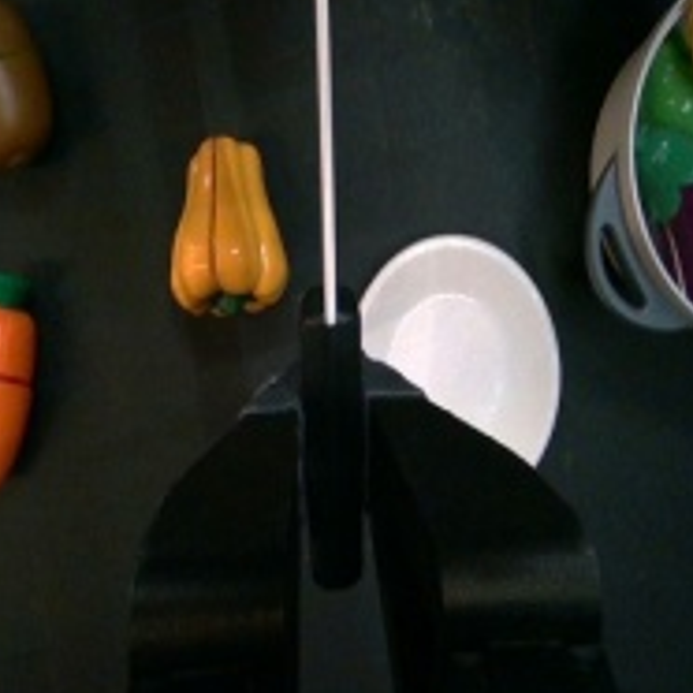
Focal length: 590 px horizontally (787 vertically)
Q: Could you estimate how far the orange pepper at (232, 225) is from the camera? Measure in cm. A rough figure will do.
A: It's 26 cm away.
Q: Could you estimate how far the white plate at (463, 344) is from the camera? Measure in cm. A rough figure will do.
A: It's 29 cm away.
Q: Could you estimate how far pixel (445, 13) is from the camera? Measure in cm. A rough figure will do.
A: It's 29 cm away.
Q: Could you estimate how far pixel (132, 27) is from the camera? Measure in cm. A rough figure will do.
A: It's 28 cm away.
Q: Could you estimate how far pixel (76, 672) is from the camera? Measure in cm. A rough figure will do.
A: It's 28 cm away.
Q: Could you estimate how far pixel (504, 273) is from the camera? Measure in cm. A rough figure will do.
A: It's 29 cm away.
